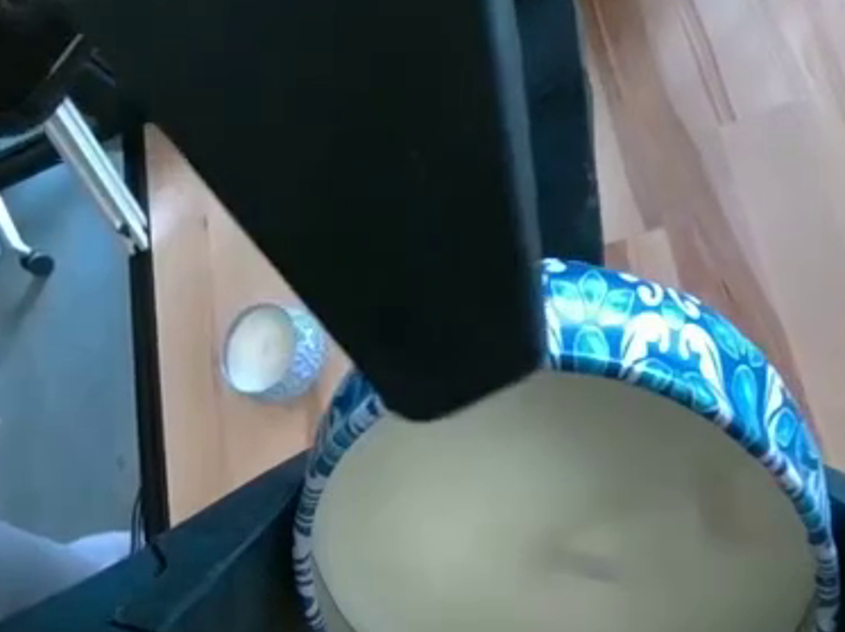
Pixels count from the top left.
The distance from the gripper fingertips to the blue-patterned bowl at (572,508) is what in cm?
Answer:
0.8 centimetres
